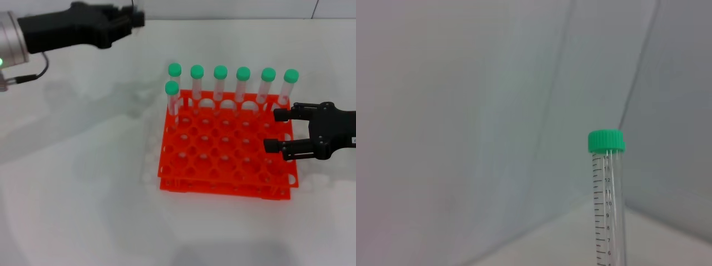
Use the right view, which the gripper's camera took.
Along the optical axis, what's the offset from the surface at (524,108) to the surface at (632,129)? Round it. 36 centimeters
Along the optical axis, what's the offset from the surface at (497,126) to the surface at (602,93)? Round it. 25 centimeters
Along the optical axis, what's the offset from the surface at (451,14) to the surface at (537,211)? Round it. 30 centimeters
How far off is the surface at (451,14) from the surface at (497,126)? Round it. 17 centimeters
From where this photo was taken, how far away is the surface at (585,178)? Round it. 81 centimeters
What is the direct line distance between the surface at (524,108) and the surface at (632,129)? Round it. 45 centimeters
